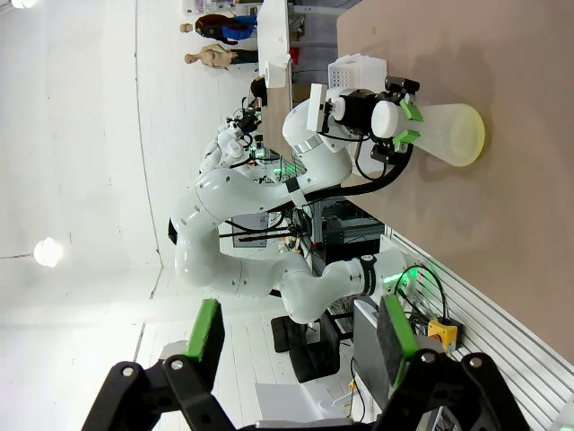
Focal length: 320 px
Estimate the distance that separates point (88, 241) and the flask at (453, 136). No need to be exact. 5.8 m
Is point (76, 109) more distant from the camera than 3 m? Yes or no? yes
Please report the distance between the lens and point (88, 241). No need to be exact. 4.9 m
Give me the range from the camera to the flask at (453, 136). No need to be exact. 0.4 m
Report the depth value at point (191, 95). No need to be exact. 4.3 m
Is point (497, 180) less than 1 m away from where the picture was taken? Yes or no? yes
Depth order question: does point (240, 319) come after point (518, 46) going away from the camera? Yes or no? yes
Is the separation between point (152, 241) and the camera under 3 m? Yes or no? no
